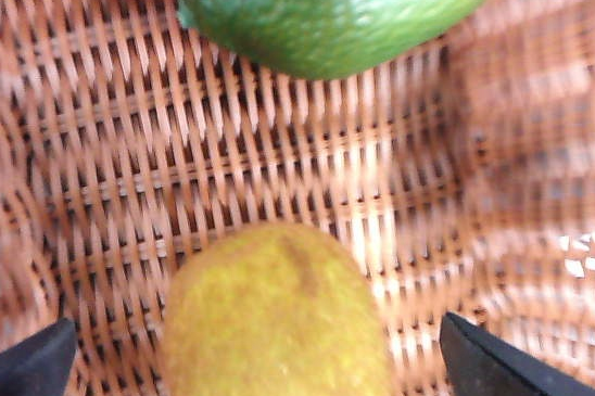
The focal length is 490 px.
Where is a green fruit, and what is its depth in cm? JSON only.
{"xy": [339, 5], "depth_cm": 10.4}
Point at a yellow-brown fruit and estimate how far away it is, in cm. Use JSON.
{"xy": [279, 353], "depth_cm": 10.6}
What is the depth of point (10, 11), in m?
0.141
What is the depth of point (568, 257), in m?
0.130
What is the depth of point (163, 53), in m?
0.146
